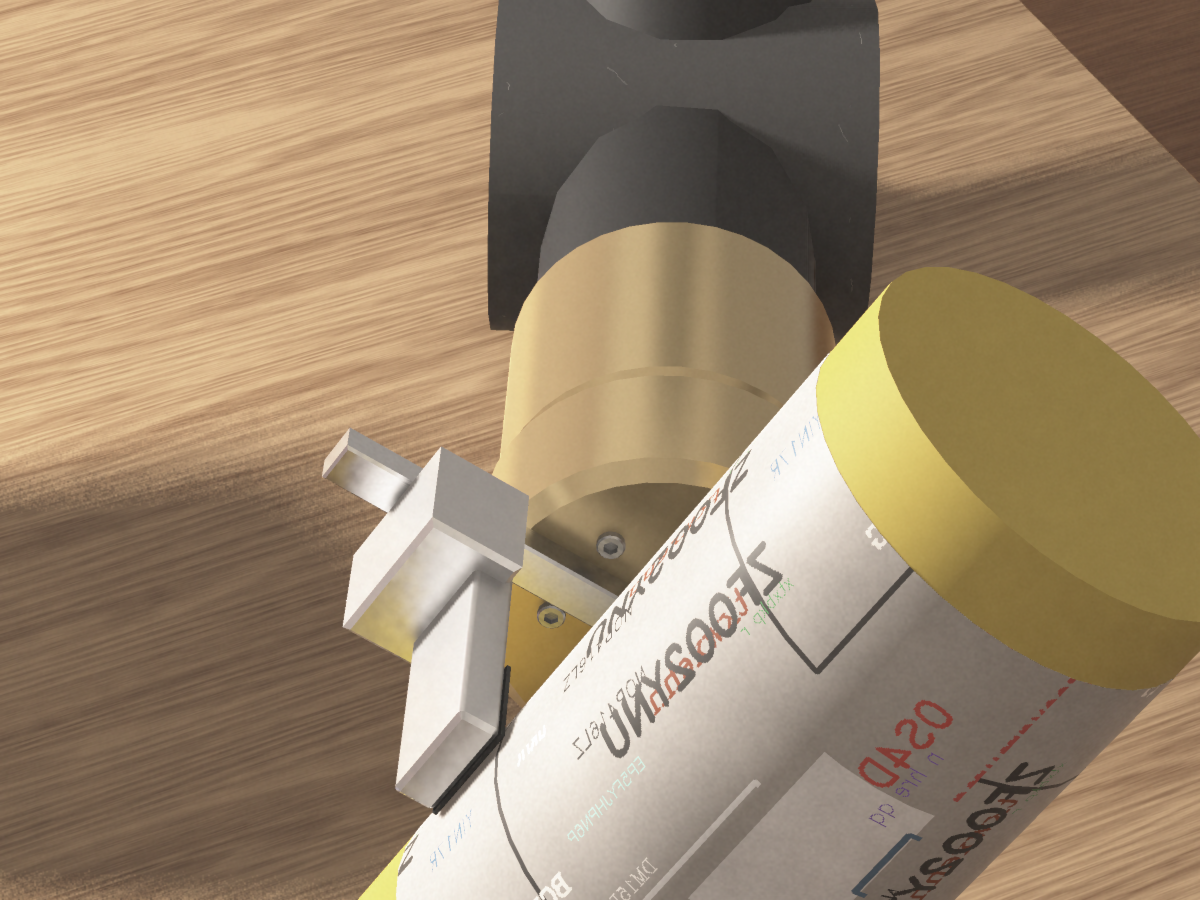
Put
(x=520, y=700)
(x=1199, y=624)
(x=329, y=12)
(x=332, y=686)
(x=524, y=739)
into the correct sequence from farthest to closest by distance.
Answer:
(x=329, y=12), (x=332, y=686), (x=520, y=700), (x=524, y=739), (x=1199, y=624)

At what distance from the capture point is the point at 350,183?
114.7 cm

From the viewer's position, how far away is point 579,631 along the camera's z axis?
0.66 meters

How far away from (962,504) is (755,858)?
0.218ft

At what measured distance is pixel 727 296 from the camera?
694 mm

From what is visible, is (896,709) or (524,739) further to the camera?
(524,739)

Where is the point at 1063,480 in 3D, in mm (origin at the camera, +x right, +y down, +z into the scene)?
(66, 4, 542)

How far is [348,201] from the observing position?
1.14 m

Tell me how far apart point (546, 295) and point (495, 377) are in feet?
1.22

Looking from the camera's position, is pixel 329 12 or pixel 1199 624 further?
pixel 329 12

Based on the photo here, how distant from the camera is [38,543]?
1.03 m

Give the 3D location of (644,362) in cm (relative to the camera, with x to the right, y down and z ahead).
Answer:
(0.8, -1.5, 67.4)

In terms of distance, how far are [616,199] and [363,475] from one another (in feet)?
0.38

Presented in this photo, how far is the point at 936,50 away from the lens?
3.950 ft

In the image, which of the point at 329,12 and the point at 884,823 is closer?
the point at 884,823

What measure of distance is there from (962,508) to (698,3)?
25.9cm

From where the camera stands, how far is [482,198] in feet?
3.75

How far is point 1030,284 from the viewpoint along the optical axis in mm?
1118

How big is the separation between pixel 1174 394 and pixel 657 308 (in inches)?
16.67

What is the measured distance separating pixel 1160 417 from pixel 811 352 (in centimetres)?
13.3

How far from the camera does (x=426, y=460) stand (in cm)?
105.6

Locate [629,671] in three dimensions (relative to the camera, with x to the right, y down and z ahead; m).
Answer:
(0.004, 0.033, 0.566)

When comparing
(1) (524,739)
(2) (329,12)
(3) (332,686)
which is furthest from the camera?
(2) (329,12)
